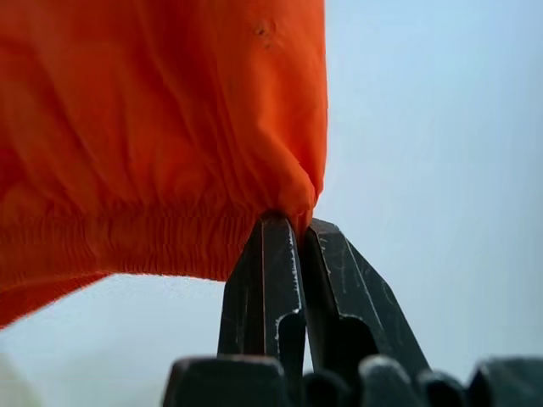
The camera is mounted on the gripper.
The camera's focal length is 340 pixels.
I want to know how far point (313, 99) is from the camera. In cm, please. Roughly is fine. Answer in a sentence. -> The camera sees point (313, 99) at a depth of 9 cm.
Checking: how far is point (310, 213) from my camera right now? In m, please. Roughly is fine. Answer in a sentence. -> The depth of point (310, 213) is 0.09 m.
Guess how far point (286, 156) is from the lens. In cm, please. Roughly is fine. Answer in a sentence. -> Seen from the camera, point (286, 156) lies at a depth of 8 cm.
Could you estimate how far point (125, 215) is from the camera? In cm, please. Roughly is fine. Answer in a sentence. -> The camera is separated from point (125, 215) by 12 cm.
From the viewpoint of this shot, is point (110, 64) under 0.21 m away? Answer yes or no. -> Yes.
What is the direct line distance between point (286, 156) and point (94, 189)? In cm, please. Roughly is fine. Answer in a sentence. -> The distance separating point (286, 156) and point (94, 189) is roughly 8 cm.
